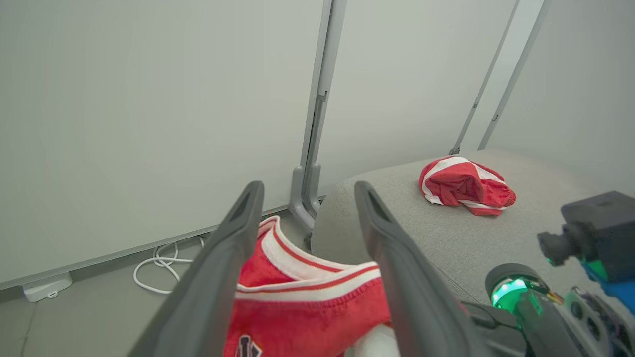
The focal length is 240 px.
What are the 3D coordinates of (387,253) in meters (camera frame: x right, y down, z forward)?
(0.020, 0.024, 0.070)

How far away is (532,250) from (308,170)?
65.3 cm

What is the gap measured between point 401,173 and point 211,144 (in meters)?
0.513

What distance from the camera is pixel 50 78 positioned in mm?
410

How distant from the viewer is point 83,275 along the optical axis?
62.9cm

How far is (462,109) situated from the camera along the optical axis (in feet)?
4.178

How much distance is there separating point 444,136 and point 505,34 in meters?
0.556

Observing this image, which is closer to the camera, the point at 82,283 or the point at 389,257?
the point at 389,257

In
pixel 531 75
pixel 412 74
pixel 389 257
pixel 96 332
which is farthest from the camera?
pixel 531 75

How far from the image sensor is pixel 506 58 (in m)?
1.155

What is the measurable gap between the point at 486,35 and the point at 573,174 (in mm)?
691

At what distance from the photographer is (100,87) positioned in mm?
459

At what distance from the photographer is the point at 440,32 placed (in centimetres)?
90.7

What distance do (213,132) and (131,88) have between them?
0.634ft

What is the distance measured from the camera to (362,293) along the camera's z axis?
0.158 m

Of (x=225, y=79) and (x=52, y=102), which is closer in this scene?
(x=52, y=102)

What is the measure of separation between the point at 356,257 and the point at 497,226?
0.925 feet

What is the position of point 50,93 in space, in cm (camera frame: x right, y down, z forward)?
(-49.2, -14.1, 41.9)

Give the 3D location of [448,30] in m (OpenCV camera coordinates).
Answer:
(0.509, -0.546, 0.925)

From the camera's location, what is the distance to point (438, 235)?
438 mm

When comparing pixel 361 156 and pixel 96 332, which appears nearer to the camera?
pixel 96 332

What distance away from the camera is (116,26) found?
1.415 feet

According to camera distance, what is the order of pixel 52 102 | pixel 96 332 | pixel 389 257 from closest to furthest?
pixel 389 257, pixel 52 102, pixel 96 332
